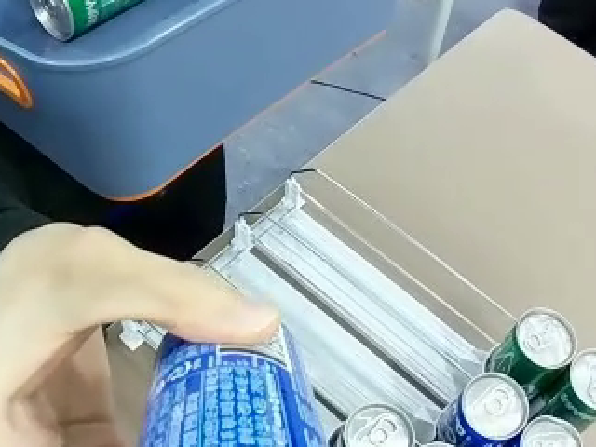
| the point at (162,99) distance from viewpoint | 33.3 centimetres. |
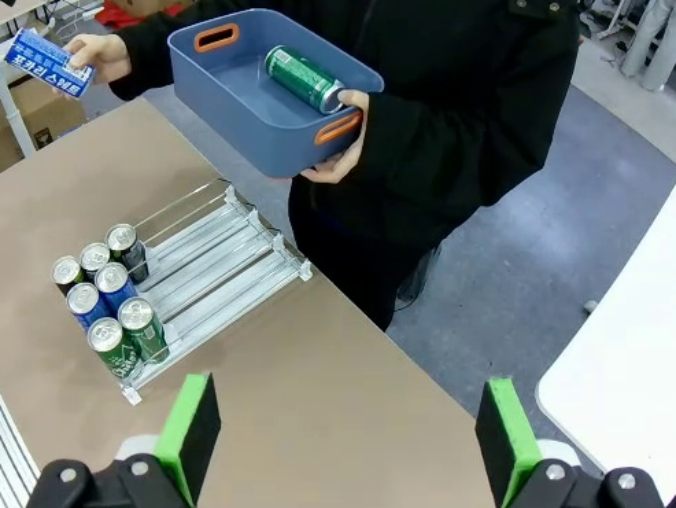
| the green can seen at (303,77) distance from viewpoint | 67.9 centimetres. |
